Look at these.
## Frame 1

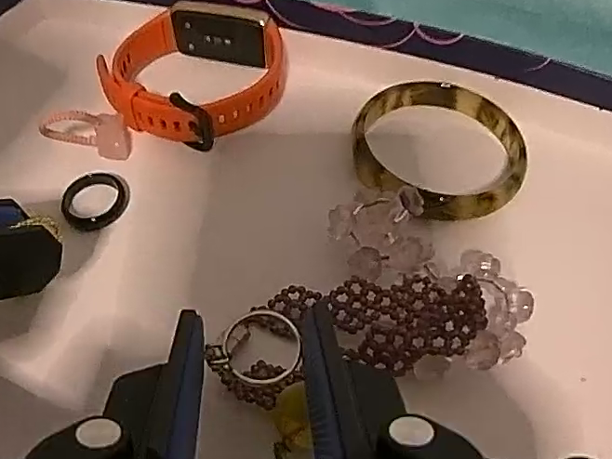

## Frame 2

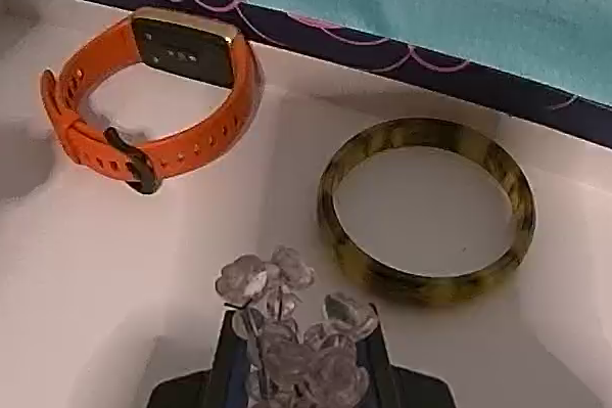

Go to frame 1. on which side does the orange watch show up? Left
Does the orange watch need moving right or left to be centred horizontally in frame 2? Right
